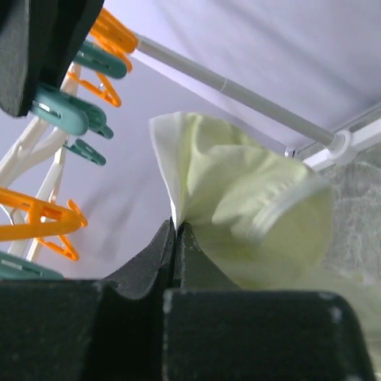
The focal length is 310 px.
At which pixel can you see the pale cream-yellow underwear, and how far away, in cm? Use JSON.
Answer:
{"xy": [248, 214], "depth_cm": 14.3}

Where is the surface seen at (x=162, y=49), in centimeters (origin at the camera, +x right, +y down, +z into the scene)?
(-4.1, -20.4, 44.8)

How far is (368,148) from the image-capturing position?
1.637 feet

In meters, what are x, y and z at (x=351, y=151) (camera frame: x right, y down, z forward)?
(0.268, -0.065, 0.514)

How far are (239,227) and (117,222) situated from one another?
50.9cm

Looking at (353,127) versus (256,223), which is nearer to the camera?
(256,223)

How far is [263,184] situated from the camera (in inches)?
5.86

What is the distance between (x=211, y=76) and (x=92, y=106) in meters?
0.332

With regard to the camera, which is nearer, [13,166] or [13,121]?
[13,166]

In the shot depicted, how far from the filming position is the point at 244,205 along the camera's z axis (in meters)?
0.144

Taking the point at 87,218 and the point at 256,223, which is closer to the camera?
the point at 256,223

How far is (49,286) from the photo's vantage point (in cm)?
3.4

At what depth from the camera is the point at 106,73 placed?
0.214 metres

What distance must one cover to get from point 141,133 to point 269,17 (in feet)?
1.091

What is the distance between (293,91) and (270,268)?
0.566 metres

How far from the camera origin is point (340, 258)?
44.7 centimetres

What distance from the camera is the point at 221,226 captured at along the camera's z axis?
14.4 cm

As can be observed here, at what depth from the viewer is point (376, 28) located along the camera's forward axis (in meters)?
0.466
